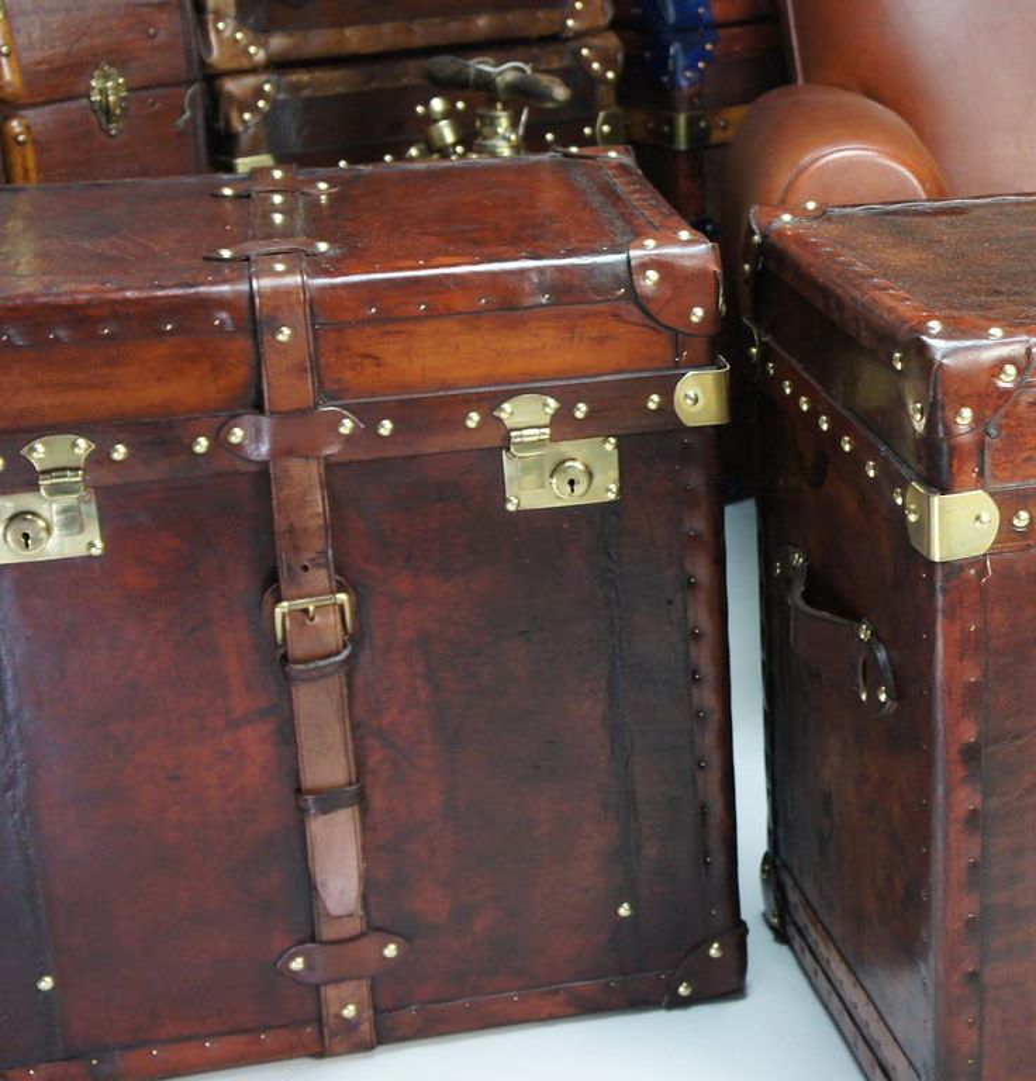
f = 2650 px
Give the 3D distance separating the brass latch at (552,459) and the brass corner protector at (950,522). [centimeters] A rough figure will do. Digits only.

33

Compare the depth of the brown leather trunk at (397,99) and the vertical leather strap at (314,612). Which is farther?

brown leather trunk

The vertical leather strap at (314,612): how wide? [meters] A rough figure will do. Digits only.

0.04

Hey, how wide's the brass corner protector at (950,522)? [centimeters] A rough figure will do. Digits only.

6

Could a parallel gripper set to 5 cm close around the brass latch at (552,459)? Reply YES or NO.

NO

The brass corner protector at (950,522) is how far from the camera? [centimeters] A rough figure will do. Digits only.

169

